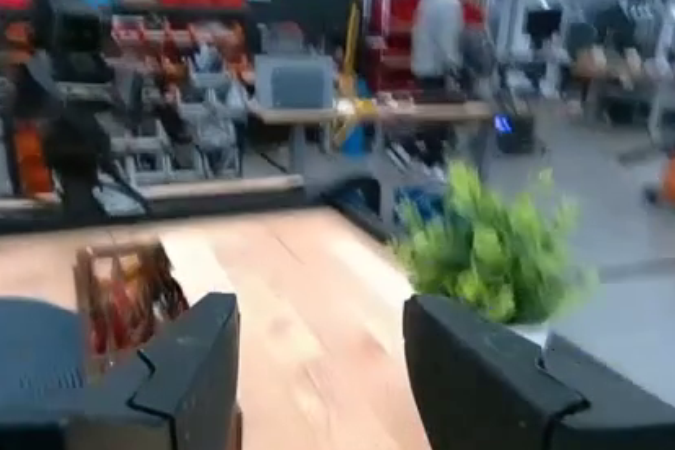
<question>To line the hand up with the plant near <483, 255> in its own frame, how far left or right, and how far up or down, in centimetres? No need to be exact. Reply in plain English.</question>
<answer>Move the gripper 12 centimeters to the right and 8 centimeters down.</answer>
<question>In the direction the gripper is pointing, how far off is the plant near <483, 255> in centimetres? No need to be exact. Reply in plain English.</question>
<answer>Estimated 19 centimeters.</answer>
